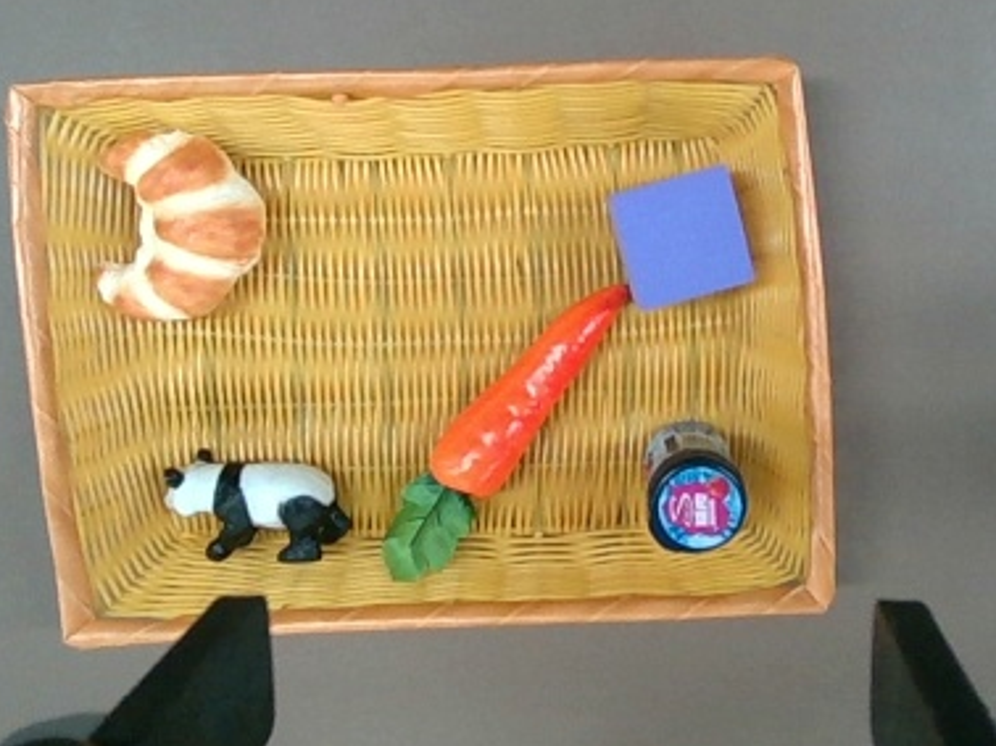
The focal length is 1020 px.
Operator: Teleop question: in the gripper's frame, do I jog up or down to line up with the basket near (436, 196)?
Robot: up
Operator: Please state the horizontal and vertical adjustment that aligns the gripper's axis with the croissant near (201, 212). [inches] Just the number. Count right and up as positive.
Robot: [-8.3, 2.5]
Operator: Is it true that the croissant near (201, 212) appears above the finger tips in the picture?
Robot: yes
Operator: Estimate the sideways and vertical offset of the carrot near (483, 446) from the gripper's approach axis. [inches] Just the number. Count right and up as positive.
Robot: [-2.8, -2.4]
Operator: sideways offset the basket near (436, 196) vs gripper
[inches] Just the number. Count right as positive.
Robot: -4.0
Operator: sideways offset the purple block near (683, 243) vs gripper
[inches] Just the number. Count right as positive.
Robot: 1.3
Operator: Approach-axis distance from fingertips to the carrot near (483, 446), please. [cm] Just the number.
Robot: 36.7
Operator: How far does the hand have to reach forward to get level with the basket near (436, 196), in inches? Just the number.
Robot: 16.1
